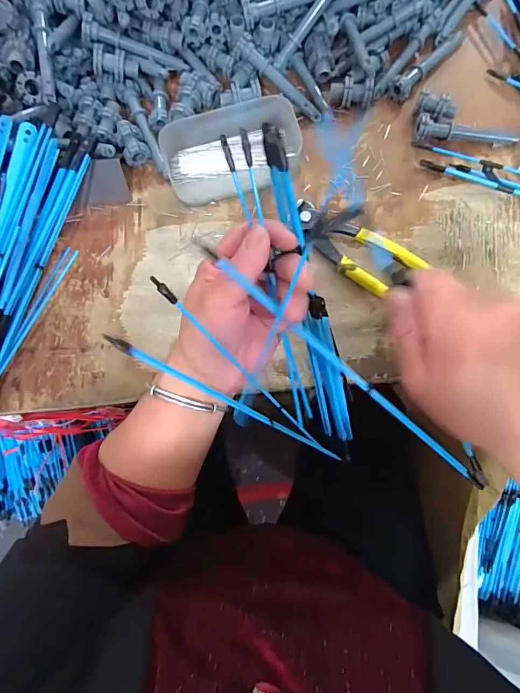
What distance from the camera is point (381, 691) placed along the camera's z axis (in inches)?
7.66

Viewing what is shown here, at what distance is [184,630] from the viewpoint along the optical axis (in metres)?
0.224

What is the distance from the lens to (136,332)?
1.195 feet

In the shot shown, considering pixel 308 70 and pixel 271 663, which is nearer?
pixel 271 663

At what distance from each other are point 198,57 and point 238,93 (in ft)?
0.210

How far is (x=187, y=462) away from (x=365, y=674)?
0.165m

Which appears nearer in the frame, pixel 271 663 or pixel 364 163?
pixel 271 663

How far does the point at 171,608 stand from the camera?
0.243 m

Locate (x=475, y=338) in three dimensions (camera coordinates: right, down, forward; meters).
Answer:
(0.104, -0.004, 0.195)

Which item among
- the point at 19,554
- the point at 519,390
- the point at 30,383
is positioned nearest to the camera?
the point at 519,390

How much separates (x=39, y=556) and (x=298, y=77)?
1.536 feet

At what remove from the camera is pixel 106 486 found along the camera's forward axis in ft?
0.927

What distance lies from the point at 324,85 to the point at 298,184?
10.1 cm

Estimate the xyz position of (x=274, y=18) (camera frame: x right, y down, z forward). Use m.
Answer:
(0.013, -0.295, 0.363)

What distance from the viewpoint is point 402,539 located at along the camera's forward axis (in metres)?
0.456

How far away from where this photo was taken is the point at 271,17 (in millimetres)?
360

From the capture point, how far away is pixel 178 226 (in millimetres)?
374

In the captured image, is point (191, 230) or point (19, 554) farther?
point (191, 230)

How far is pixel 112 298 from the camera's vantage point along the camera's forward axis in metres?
0.367

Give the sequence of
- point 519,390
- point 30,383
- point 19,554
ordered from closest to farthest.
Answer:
point 519,390 → point 19,554 → point 30,383

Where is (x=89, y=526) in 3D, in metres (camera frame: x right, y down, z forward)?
(-0.121, 0.128, 0.286)

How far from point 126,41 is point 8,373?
12.60 inches

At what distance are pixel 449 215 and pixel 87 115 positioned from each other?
345 mm
